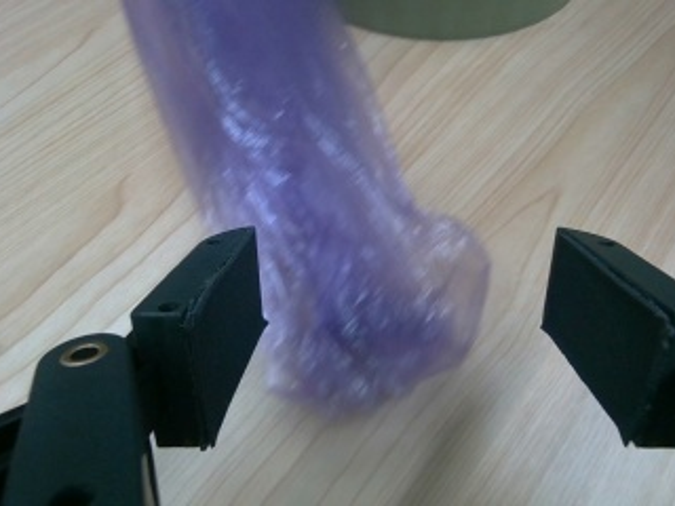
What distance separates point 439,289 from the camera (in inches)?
5.78

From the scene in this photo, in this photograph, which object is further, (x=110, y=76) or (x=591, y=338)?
(x=110, y=76)

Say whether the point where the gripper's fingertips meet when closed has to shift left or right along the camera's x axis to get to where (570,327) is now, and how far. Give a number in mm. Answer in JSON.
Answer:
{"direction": "right", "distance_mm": 33}

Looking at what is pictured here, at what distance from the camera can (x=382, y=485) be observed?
0.120 meters

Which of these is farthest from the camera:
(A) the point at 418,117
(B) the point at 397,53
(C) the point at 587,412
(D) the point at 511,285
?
(B) the point at 397,53

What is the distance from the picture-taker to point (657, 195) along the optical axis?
6.21 inches

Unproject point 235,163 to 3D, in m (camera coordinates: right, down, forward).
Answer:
(-0.039, -0.034, 0.179)

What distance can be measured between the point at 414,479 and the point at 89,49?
24.0 centimetres

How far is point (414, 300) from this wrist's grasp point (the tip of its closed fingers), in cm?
3.4

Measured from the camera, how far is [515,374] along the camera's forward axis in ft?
0.429

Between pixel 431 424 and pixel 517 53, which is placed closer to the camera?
pixel 431 424

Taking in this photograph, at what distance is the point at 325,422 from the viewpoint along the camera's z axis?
0.130 meters

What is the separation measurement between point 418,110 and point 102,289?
0.138 m

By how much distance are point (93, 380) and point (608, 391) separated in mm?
86

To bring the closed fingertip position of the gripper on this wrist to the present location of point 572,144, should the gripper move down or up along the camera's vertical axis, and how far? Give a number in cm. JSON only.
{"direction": "up", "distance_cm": 5.0}

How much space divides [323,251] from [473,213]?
0.056 meters

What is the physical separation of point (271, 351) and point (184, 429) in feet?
0.227

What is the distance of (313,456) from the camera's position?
0.125 m

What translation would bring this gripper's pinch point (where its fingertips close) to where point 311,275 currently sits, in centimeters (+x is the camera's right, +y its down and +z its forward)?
(-2.6, 0.0, 3.5)

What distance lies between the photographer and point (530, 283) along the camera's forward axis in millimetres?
145

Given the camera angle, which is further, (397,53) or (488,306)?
(397,53)

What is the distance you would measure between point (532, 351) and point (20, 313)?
0.543 ft

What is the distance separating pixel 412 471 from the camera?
121mm

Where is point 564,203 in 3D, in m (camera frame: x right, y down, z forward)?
(0.082, -0.018, 0.160)

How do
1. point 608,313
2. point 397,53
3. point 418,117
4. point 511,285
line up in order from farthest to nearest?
point 397,53 > point 418,117 > point 511,285 > point 608,313

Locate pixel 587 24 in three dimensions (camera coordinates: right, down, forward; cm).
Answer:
(12.1, -11.1, 21.2)

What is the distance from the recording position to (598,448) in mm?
118
